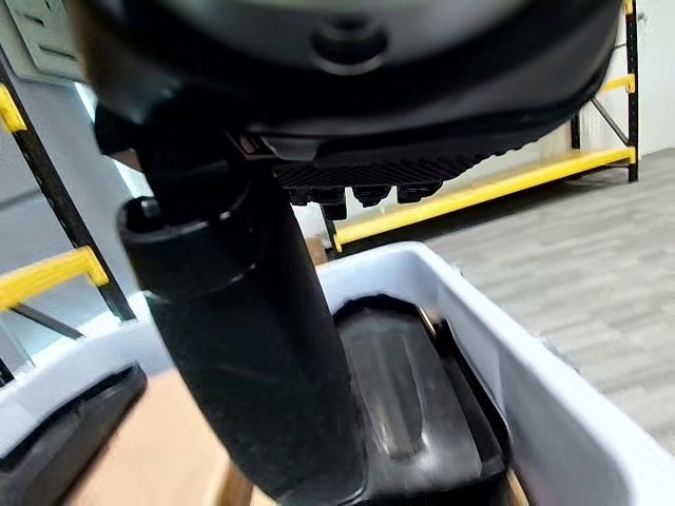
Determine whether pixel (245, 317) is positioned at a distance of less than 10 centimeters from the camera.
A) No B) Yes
B)
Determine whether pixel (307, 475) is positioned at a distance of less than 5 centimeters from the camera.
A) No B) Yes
A)
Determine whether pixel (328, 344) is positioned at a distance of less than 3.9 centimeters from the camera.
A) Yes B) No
B)
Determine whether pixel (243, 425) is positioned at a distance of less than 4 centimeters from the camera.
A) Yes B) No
B)
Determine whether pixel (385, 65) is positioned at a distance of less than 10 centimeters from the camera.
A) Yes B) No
A)
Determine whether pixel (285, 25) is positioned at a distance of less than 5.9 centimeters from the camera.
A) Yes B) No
A)
